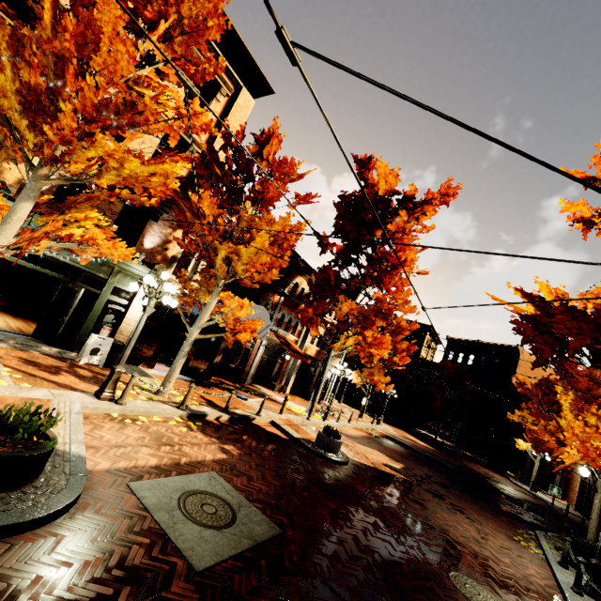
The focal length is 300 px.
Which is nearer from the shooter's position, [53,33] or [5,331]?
[53,33]

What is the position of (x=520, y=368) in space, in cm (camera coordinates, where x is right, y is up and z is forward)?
(2714, -839, 3703)

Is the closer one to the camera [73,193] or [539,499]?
[73,193]

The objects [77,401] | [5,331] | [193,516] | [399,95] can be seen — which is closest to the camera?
[399,95]

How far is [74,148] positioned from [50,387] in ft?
18.1

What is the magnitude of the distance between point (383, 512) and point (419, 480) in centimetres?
651

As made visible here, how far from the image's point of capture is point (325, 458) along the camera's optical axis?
10.8 m

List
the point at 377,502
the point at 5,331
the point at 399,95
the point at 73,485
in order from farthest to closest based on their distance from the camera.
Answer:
the point at 5,331
the point at 377,502
the point at 73,485
the point at 399,95

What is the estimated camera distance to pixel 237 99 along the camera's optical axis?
43.5 feet

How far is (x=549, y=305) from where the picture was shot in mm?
12008

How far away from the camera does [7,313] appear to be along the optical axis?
493 inches

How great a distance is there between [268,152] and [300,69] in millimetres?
9817

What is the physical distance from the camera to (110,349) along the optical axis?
10.9m

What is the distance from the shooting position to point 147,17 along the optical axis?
7.04 metres

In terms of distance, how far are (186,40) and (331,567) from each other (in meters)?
12.1

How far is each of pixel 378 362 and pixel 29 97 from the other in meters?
25.6

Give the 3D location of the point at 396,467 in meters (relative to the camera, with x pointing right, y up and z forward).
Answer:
(4.58, -7.94, 14.31)

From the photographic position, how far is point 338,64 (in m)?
2.19

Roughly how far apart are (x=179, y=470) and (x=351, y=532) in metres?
3.93

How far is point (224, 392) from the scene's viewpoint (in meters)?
14.8

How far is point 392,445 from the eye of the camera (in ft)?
65.4

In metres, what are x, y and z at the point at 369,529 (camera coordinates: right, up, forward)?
(1.61, -5.34, 7.02)

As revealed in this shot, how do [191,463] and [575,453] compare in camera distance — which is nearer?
[191,463]
